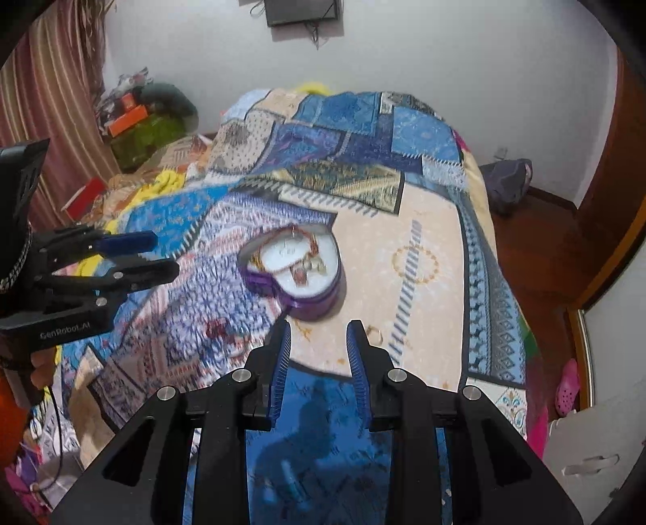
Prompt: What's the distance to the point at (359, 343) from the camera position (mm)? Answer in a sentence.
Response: The point at (359, 343) is at a depth of 99 mm.

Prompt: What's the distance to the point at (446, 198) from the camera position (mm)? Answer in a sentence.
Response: The point at (446, 198) is at a depth of 345 mm.

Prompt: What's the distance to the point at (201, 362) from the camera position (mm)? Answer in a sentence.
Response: The point at (201, 362) is at a depth of 187 mm.

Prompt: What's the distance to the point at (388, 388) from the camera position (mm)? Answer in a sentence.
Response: The point at (388, 388) is at a depth of 73 mm.

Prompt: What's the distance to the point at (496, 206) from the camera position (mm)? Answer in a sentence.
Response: The point at (496, 206) is at a depth of 1056 mm.

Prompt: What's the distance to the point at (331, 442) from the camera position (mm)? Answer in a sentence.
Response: The point at (331, 442) is at a depth of 131 mm.

